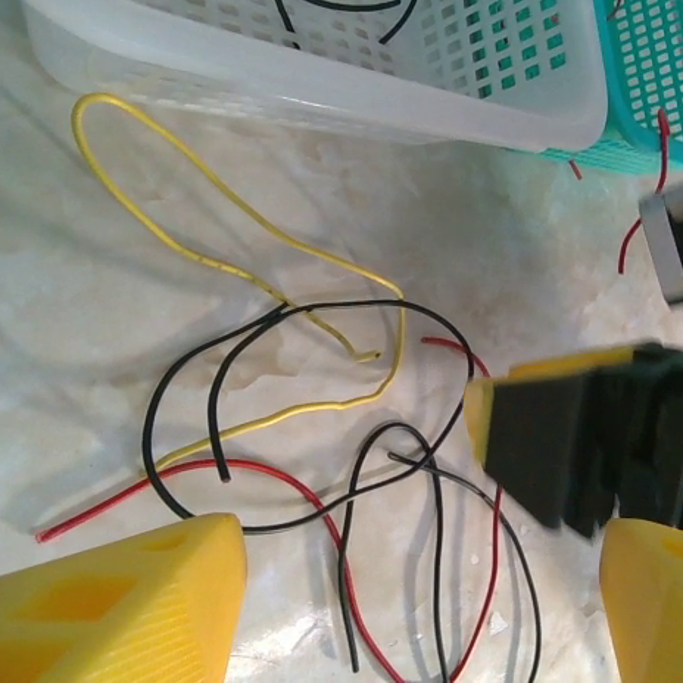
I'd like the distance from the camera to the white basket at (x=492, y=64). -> Roughly 311 millimetres from the viewpoint.
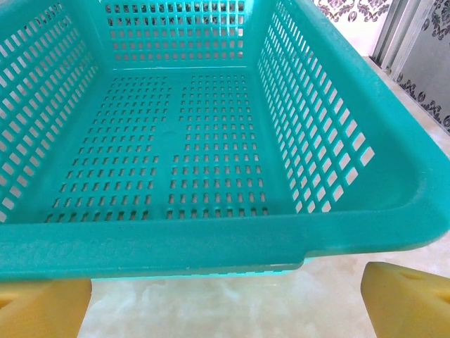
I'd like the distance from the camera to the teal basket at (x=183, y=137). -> Roughly 268 millimetres from the viewpoint.
